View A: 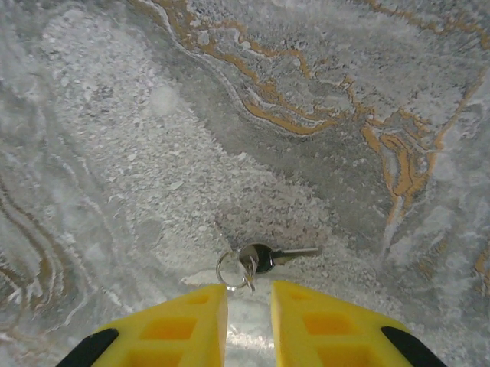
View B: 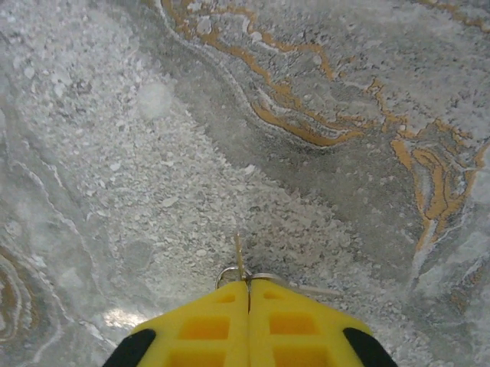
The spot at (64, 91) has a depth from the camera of 4 inches.
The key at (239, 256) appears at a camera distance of 4 inches.
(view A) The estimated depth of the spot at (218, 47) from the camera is 4 inches.
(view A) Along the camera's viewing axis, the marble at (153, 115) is 5 inches out.
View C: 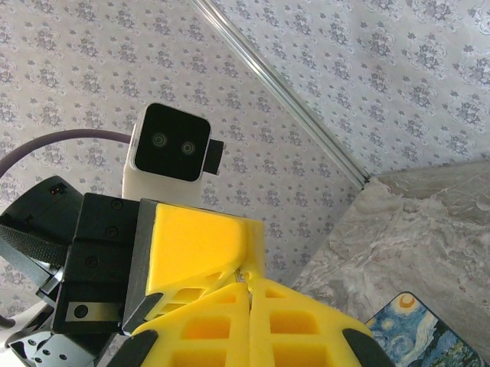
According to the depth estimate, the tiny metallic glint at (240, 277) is 4 inches from the camera.
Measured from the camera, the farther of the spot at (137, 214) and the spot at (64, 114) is the spot at (64, 114).
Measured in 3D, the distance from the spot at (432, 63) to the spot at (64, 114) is 28 inches.
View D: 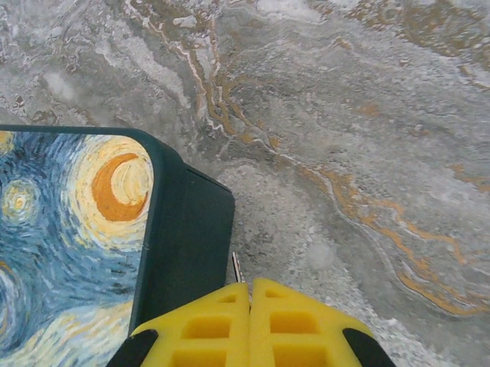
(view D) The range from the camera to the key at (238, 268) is 6 inches.
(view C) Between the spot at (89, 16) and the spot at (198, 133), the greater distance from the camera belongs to the spot at (89, 16).
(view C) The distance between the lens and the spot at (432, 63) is 19 inches.
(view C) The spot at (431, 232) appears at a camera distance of 21 inches.
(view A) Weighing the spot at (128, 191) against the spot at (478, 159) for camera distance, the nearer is the spot at (478, 159).
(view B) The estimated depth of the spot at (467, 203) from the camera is 3 inches.
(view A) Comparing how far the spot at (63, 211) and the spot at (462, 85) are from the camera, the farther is the spot at (63, 211).
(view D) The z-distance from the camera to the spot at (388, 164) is 5 inches.
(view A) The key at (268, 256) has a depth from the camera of 4 inches.
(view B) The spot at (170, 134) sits 4 inches from the camera.
